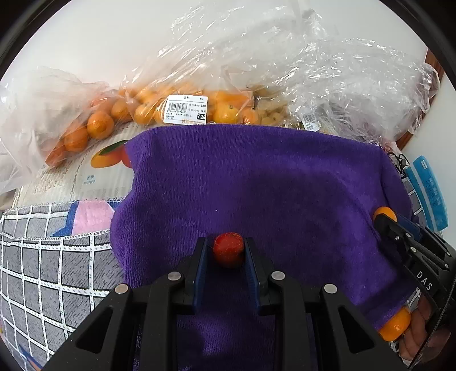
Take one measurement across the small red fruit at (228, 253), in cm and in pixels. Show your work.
Real size ≈ 2.4 cm
Endpoints: (228, 232), (228, 267)
Size in pixels = 267 - 232 = 35 px
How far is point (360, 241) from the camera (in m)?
0.140
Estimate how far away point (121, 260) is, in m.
0.091
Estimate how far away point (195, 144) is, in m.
0.150
